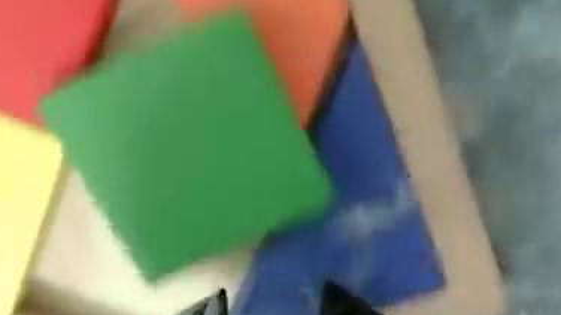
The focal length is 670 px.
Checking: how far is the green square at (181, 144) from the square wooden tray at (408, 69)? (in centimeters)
4.0
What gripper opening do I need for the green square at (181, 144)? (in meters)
0.035
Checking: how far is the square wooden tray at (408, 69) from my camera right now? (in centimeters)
11.4
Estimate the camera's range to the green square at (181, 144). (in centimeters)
10.7
